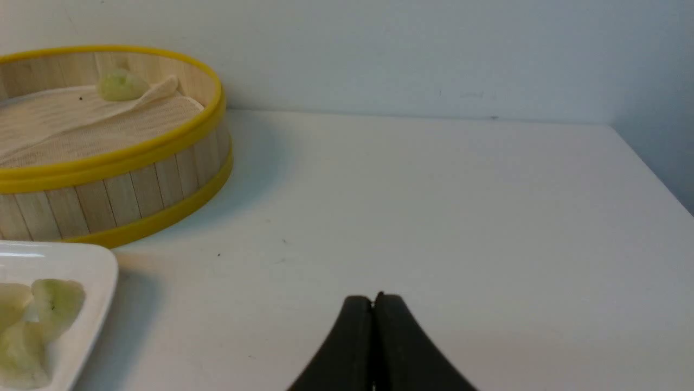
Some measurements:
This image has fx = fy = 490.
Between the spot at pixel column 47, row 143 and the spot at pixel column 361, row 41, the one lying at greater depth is the spot at pixel column 361, row 41.
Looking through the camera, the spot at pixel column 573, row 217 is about 41cm away.
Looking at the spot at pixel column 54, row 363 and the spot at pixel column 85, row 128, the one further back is the spot at pixel column 85, row 128.
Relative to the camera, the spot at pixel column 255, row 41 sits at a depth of 52cm.
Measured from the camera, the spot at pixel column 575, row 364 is 29cm away.
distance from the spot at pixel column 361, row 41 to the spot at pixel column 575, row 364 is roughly 37cm
